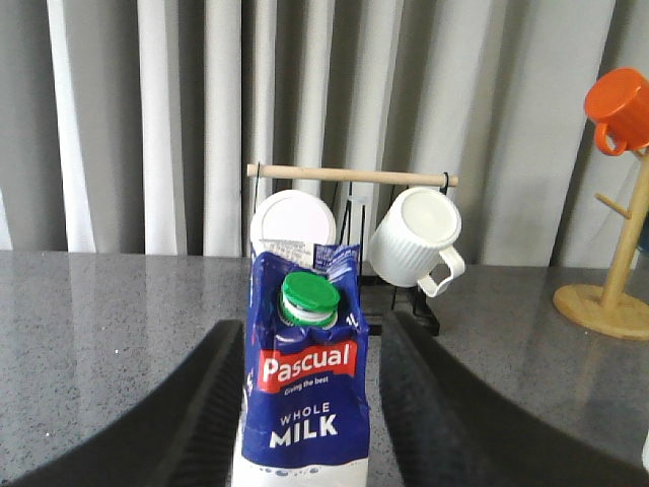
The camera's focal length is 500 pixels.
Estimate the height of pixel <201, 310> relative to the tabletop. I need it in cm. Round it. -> 0
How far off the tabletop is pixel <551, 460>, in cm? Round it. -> 26
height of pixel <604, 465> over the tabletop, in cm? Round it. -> 26
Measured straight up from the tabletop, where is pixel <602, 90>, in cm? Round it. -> 29
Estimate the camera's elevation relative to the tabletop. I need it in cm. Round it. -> 31
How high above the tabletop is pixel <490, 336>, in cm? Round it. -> 0
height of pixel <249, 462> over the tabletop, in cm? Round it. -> 11
